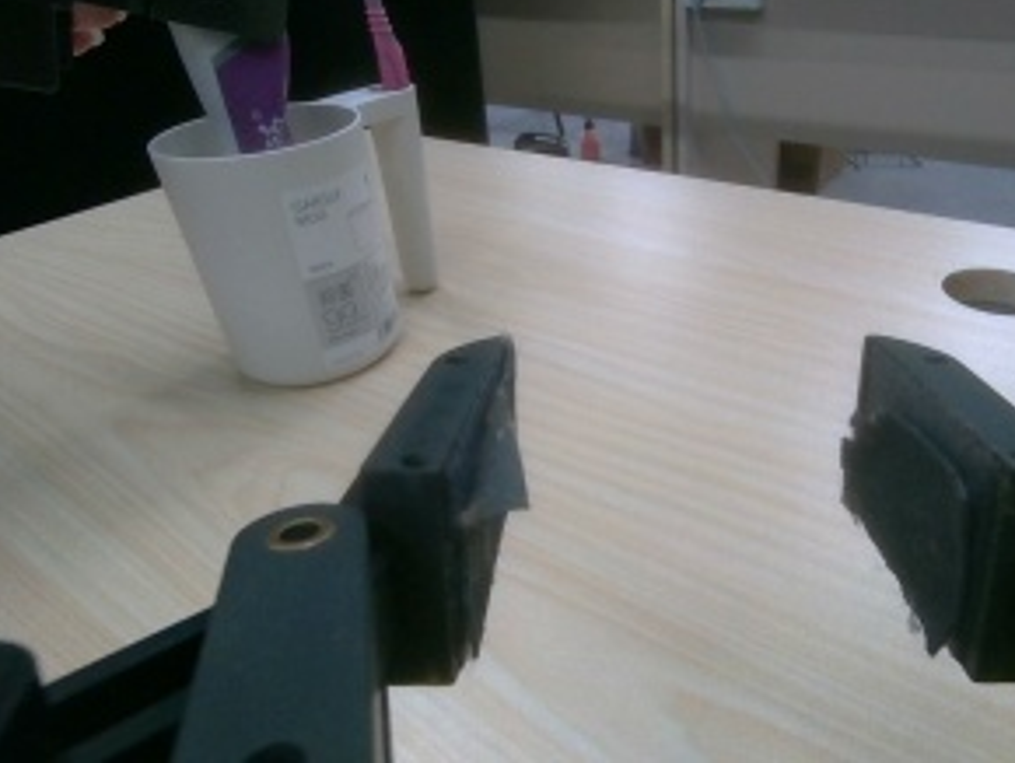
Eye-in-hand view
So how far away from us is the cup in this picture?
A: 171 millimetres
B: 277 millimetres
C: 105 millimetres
B

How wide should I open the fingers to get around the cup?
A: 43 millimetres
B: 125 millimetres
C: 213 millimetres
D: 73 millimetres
D

